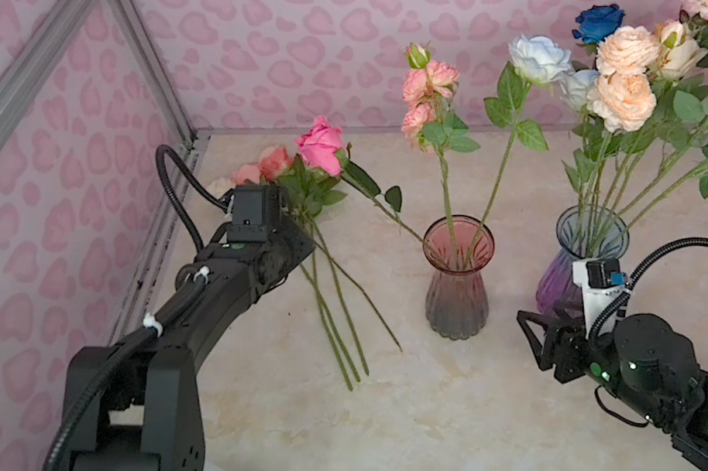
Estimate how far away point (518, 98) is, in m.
0.731
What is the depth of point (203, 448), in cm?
49.4
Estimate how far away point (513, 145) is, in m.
0.751
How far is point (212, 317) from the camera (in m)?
0.555
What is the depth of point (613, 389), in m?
0.648
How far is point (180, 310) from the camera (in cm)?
53.6
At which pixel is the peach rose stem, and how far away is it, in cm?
(623, 100), 66.6 cm
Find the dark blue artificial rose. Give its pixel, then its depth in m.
(593, 24), 0.761 m
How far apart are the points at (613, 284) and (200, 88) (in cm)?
91.8
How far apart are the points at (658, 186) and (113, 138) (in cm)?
90.4
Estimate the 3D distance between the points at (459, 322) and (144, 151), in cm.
70.4
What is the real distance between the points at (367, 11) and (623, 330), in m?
0.728
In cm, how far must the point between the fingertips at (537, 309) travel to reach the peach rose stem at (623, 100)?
29.3
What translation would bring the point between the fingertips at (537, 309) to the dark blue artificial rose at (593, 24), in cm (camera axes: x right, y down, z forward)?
7.4, -37.6, -0.4
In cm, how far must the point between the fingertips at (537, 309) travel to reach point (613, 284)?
13.9
